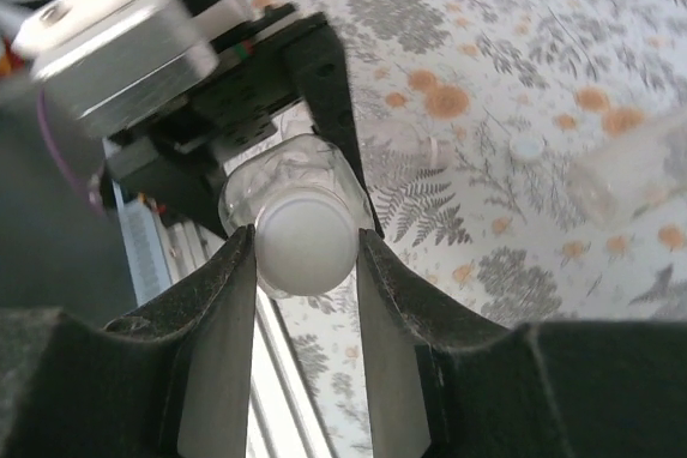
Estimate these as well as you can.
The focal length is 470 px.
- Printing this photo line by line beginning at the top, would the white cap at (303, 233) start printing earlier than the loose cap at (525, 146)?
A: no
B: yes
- A
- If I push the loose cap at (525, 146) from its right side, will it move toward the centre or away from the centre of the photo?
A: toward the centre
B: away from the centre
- A
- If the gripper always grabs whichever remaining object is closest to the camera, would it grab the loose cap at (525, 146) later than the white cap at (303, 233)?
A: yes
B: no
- A
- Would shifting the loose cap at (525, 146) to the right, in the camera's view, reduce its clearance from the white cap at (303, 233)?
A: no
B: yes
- A
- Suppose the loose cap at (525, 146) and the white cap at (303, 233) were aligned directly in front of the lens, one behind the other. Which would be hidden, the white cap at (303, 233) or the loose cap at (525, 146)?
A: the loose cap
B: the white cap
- A
